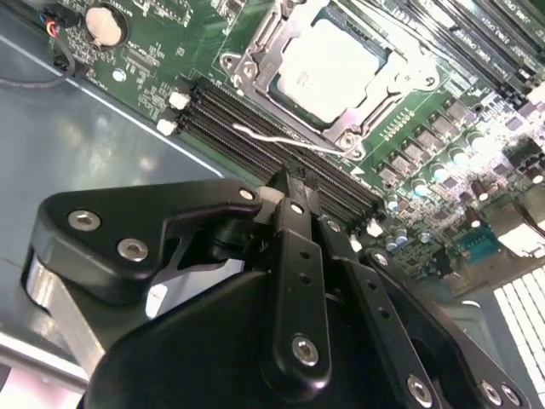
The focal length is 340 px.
<question>How long would a straight line from the point at [361, 107] to the cpu cover at pixel [249, 67] be in inches? Just the number.</question>
<answer>2.6</answer>
<question>does the cpu cover at pixel [249, 67] sit closer to the lens than the point at [132, 338] does</question>
<answer>No</answer>
<question>i need the depth for the point at [361, 107]
Report lengths in inches. Just the number.</question>
<answer>7.3</answer>
<question>Hey, which is nearer the camera, the point at [421, 175] or the point at [450, 348]?</question>
<answer>point at [450, 348]</answer>
<question>Is the gap between the camera and the point at [209, 173] smaller than 15 inches?</question>
<answer>Yes</answer>
